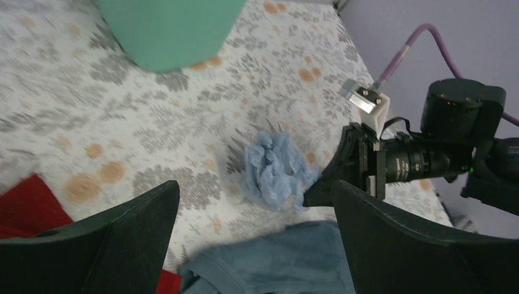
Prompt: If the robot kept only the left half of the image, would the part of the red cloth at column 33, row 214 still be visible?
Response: yes

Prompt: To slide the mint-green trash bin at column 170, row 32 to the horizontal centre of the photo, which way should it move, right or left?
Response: right

